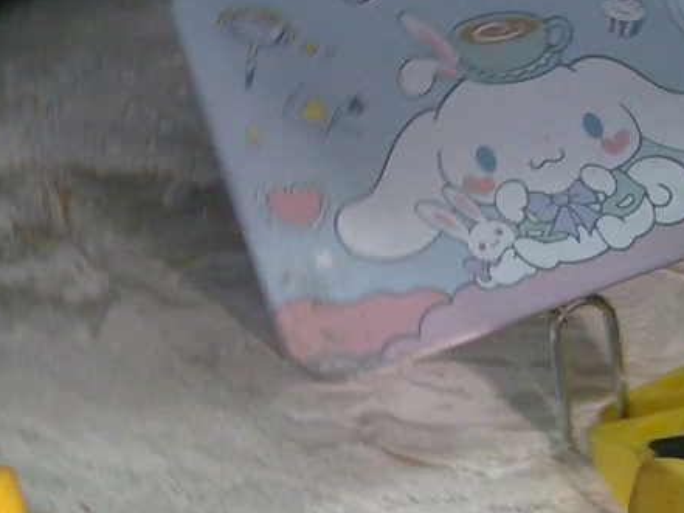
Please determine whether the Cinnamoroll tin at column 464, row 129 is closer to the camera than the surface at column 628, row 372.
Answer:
yep
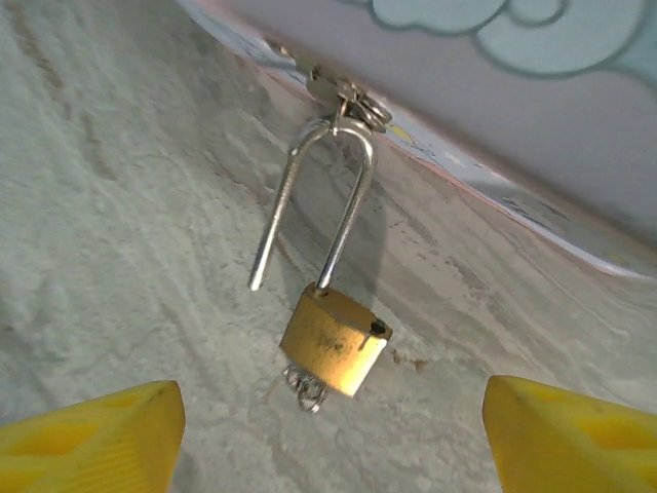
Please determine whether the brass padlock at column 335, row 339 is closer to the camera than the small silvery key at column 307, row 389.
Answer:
yep
